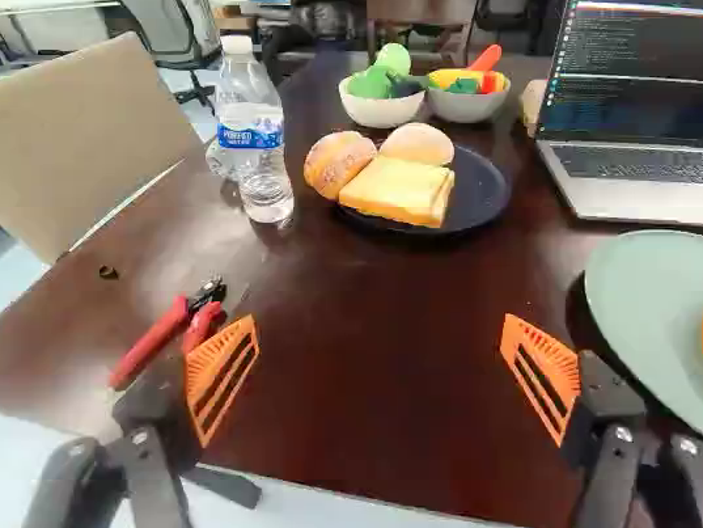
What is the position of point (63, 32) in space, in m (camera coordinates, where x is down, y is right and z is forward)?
(-2.772, -3.436, 3.818)

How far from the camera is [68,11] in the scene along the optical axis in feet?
11.900

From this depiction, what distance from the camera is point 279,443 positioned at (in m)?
0.219

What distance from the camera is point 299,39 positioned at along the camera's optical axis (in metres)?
2.391

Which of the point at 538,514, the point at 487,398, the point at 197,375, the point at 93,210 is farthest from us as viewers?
the point at 93,210

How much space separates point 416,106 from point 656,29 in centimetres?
35.9

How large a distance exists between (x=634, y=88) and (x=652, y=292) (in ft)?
1.223

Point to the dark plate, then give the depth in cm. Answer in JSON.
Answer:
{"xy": [482, 195], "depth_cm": 40.6}

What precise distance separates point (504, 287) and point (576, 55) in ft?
1.330

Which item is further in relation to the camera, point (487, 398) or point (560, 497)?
point (487, 398)

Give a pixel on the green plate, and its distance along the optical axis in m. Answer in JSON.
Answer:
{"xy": [638, 278], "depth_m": 0.283}

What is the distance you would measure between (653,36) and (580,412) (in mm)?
596

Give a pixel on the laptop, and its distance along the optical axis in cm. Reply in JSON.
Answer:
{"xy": [661, 169], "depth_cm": 41.2}

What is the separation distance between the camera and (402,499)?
0.190 meters

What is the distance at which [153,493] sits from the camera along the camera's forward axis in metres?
0.094

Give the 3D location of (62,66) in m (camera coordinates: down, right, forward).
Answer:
(-0.323, -0.472, 0.527)

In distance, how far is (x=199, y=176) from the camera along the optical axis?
1.606 feet

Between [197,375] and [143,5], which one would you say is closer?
[197,375]

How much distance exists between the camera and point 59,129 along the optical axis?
21.12 inches

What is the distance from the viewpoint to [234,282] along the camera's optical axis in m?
0.328
